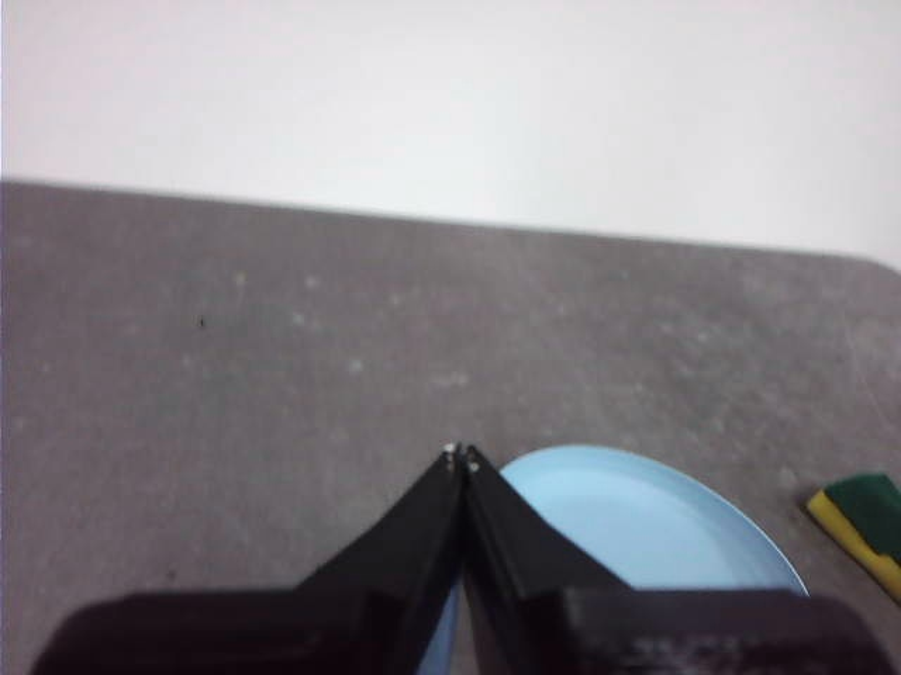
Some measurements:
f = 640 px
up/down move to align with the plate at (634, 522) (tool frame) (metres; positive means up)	-0.186
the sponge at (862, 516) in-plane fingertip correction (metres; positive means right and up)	[+0.276, -0.198]
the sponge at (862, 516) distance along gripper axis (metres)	0.256
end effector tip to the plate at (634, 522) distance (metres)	0.318
